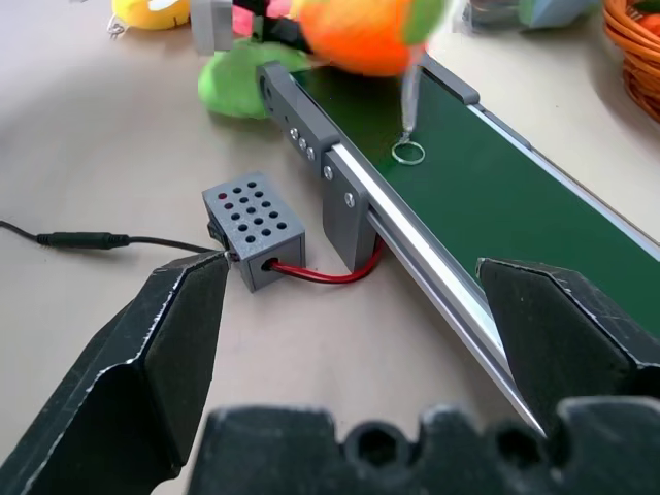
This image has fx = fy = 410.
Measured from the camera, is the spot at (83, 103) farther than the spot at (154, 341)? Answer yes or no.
yes
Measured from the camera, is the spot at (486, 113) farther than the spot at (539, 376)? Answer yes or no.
yes
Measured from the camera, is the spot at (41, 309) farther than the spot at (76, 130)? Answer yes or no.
no
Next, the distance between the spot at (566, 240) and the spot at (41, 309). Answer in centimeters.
approximately 27.1 cm
